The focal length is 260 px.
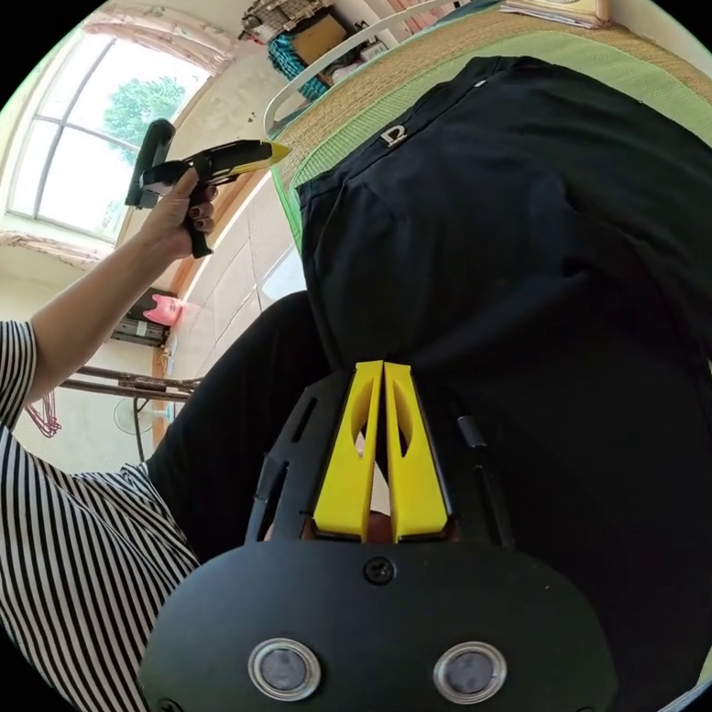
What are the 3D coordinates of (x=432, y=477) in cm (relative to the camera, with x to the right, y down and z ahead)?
(2.1, 3.5, 6.6)

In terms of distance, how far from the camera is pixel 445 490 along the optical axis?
62 mm

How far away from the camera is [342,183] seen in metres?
0.31

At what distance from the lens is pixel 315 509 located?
0.06 metres

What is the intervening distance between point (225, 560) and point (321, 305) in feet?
0.83

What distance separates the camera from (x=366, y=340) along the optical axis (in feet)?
0.79

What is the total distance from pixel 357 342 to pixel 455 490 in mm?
192

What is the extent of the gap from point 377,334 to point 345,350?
1.42 inches

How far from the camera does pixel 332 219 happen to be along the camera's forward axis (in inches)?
11.64

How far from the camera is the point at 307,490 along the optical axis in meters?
0.07

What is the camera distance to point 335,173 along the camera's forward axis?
1.066 ft

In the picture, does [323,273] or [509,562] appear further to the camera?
[323,273]

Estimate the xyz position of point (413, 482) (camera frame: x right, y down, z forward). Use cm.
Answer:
(1.6, 3.5, 6.6)

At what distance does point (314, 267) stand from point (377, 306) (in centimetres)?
10.7

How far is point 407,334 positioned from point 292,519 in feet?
0.60

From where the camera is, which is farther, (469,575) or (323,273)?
(323,273)

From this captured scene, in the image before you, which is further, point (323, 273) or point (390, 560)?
point (323, 273)

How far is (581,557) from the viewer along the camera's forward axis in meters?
0.10

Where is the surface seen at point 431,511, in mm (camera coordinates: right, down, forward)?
(19, 41, 57)

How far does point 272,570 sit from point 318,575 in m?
0.01

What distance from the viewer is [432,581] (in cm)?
3.8
